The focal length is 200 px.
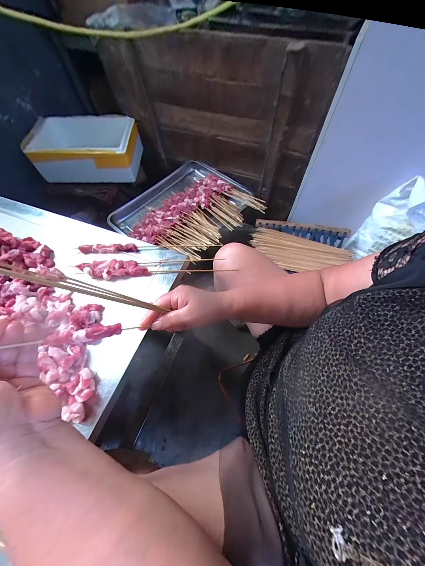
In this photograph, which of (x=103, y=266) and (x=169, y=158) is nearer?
(x=103, y=266)

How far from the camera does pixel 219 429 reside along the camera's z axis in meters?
0.698

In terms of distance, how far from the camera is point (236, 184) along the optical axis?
799 millimetres

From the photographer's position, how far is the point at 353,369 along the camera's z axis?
19.0cm

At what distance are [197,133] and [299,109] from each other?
365 millimetres

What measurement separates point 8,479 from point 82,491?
5.0 centimetres

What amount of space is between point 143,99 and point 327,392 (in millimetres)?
958

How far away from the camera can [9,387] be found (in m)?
0.174

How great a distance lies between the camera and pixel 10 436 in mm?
151

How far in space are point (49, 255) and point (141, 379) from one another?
1.791 feet

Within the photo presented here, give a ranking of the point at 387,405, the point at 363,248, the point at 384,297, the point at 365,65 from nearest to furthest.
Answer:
the point at 387,405, the point at 384,297, the point at 365,65, the point at 363,248

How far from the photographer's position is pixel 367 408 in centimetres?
16.4

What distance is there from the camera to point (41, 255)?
375mm

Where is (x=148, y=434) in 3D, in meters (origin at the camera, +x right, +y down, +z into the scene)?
(-0.215, 0.519, 0.669)

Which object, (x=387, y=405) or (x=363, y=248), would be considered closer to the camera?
(x=387, y=405)

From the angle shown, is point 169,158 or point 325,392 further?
point 169,158

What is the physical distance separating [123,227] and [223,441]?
2.706 feet

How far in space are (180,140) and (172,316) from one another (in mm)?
873

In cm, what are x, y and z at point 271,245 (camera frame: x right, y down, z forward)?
(20.3, -12.1, 69.9)

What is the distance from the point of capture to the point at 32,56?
29.86 inches

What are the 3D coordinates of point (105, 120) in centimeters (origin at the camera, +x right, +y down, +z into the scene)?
(-36.1, -54.4, 72.8)

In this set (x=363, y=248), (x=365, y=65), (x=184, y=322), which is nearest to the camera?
(x=184, y=322)

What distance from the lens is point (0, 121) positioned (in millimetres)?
711
